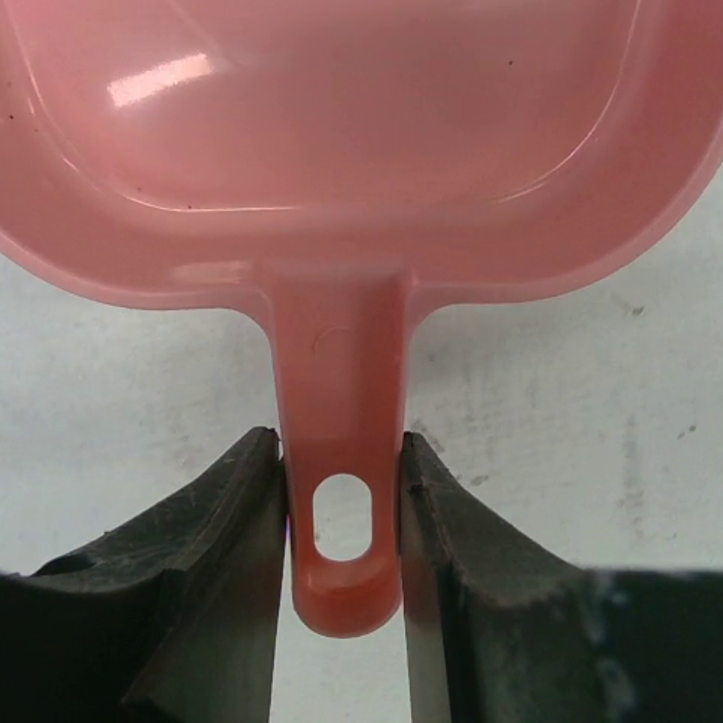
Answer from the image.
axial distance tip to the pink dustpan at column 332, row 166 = 3.5cm
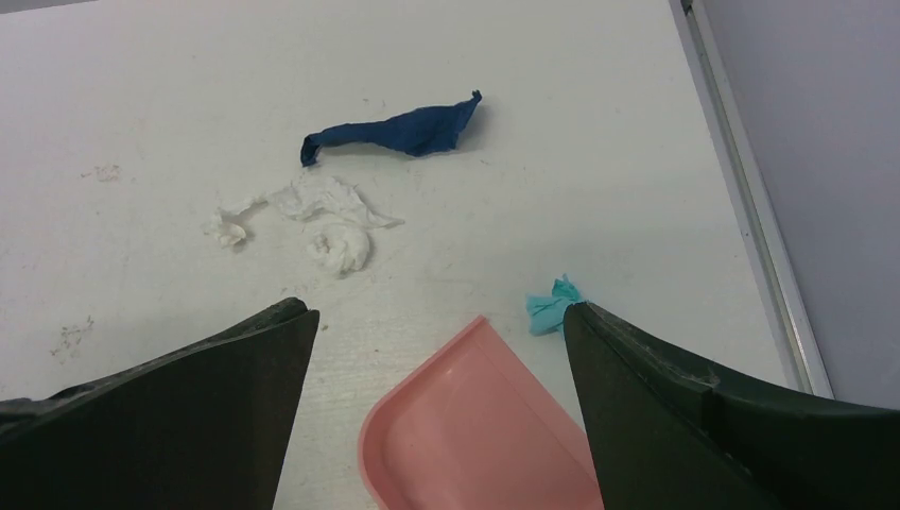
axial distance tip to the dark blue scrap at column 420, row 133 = 23.2cm
